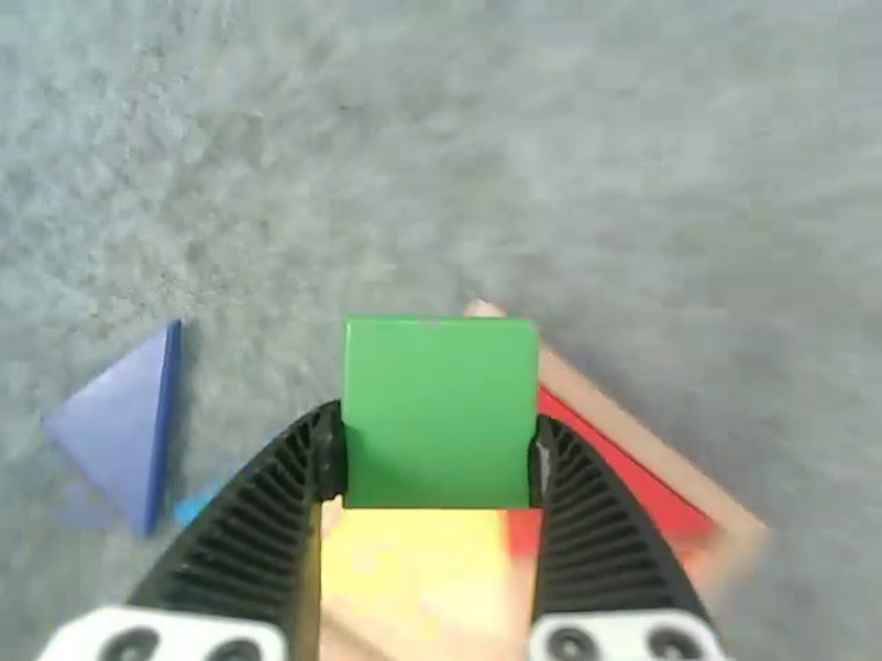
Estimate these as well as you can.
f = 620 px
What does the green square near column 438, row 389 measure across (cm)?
Around 3.8 cm
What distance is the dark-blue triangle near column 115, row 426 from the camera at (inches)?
Around 7.6 in
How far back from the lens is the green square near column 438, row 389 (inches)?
Around 4.8 in
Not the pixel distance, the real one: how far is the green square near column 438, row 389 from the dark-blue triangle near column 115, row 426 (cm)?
Around 12.4 cm
